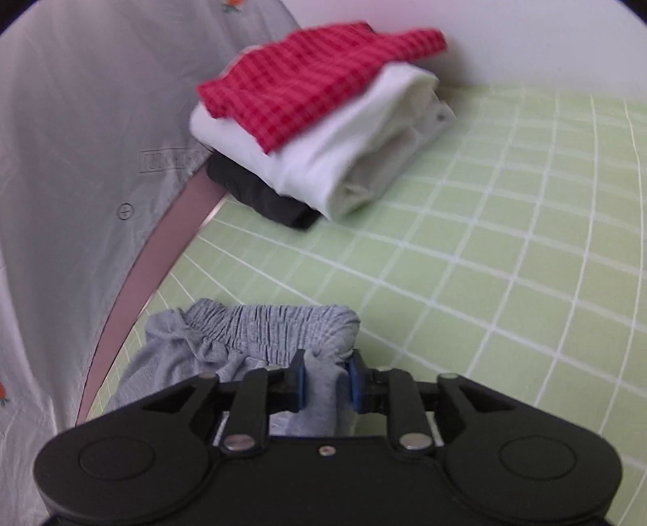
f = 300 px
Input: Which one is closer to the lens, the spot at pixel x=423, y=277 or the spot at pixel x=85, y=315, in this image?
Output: That's the spot at pixel x=423, y=277.
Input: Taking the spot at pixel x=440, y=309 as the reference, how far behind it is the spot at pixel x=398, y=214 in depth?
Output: The spot at pixel x=398, y=214 is 0.068 m farther back.
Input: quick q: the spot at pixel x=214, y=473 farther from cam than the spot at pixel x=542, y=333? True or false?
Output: False.
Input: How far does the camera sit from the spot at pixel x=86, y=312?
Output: The depth is 0.393 m.
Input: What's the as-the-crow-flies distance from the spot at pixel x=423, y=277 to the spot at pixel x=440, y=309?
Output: It's about 0.030 m.
